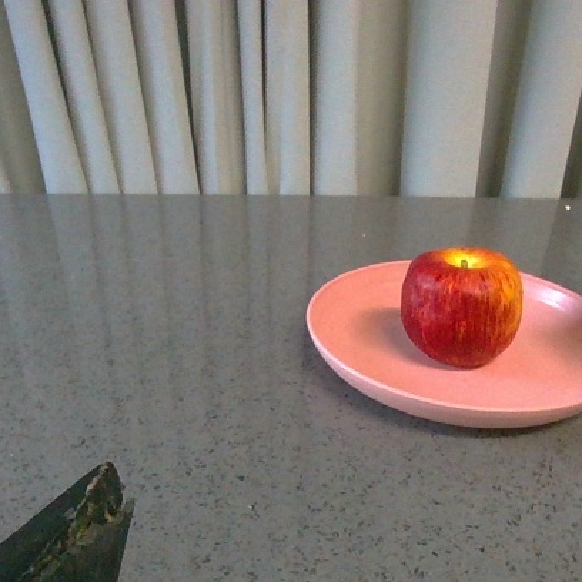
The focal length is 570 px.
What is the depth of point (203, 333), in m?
0.398
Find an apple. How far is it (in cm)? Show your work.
Pixel: (461, 300)
Endpoints: (401, 307), (521, 307)
Span in the image = 521 - 401 = 120 px
Actual span: about 6.7 cm
Depth = focal length * actual span / span in the image = 570 * 6.7 / 120 = 31.8 cm
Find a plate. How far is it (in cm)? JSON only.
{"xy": [569, 355], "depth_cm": 35.5}
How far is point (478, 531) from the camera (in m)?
0.242
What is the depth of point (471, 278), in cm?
31.5
